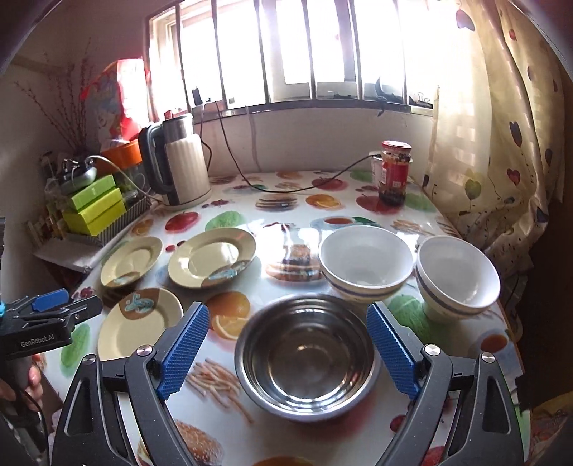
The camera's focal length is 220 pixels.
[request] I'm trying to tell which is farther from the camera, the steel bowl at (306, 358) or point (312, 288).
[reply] Point (312, 288).
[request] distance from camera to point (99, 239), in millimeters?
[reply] 418 millimetres.
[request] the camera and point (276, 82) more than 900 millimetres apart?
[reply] No.
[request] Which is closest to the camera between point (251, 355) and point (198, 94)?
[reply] Point (251, 355).
